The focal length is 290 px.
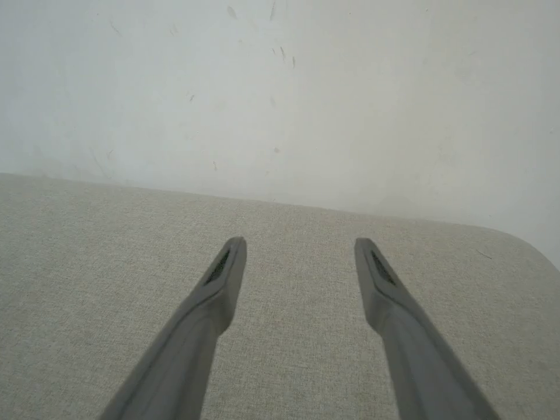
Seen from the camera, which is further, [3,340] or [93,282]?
[93,282]

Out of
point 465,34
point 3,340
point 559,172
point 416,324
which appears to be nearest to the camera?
point 416,324

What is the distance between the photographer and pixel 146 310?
262 mm

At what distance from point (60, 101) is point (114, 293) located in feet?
1.592

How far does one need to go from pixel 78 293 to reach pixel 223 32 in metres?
0.401

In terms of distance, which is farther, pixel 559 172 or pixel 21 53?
pixel 21 53

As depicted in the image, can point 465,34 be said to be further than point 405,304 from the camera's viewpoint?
Yes

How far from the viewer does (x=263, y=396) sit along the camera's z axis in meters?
0.208

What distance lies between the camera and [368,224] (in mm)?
412

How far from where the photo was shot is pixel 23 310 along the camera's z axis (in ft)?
0.844

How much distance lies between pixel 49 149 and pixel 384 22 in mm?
699

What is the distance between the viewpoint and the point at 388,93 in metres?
0.446

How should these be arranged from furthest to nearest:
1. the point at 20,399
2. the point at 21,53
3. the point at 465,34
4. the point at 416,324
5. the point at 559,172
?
the point at 21,53 → the point at 559,172 → the point at 465,34 → the point at 20,399 → the point at 416,324

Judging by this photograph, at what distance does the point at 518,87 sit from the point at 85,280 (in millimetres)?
617

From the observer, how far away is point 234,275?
0.092m

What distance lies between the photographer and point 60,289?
0.278 meters

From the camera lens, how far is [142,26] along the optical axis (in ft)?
1.515

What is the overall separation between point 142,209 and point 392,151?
16.29 inches

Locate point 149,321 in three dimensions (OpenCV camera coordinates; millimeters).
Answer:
(-112, 96, 252)

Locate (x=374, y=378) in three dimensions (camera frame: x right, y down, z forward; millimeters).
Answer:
(74, 132, 219)

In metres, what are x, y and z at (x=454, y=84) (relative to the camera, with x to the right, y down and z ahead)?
(0.268, -0.193, 0.420)

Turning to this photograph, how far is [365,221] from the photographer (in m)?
0.418

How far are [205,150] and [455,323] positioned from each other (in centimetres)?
49.0
